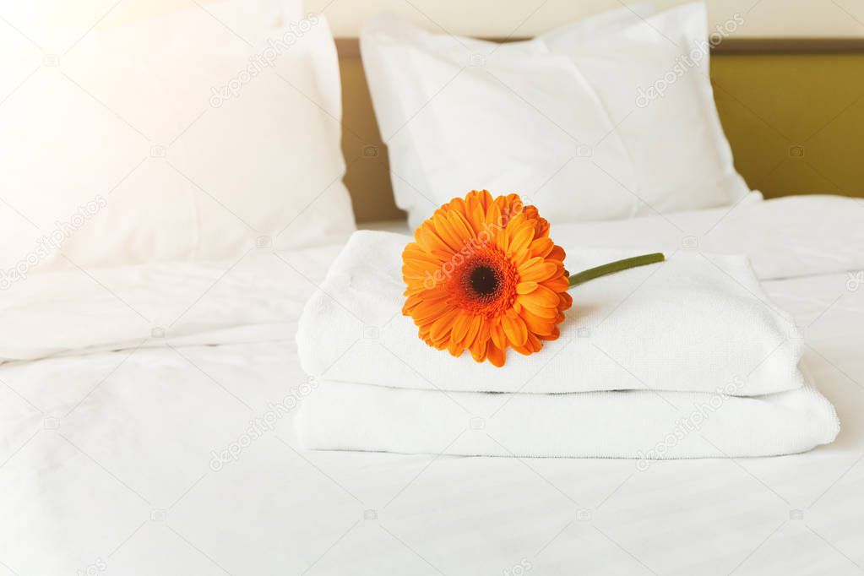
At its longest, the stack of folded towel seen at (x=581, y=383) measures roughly 12.6 inches.
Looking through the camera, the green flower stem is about 33.6 inches away.
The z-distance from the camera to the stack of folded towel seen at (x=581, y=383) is 30.5 inches.
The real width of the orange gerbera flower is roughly 4.2 inches.
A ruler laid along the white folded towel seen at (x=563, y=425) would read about 13.2 inches.
